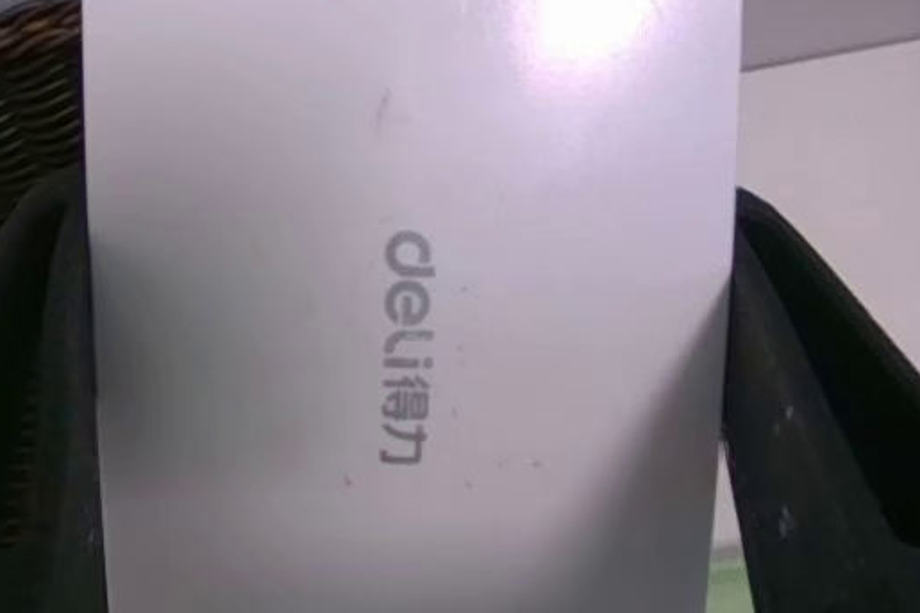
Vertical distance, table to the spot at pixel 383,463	24.6 centimeters
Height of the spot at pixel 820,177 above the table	0.0 centimeters
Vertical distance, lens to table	35.7 centimeters
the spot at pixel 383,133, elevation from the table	26.6 centimeters
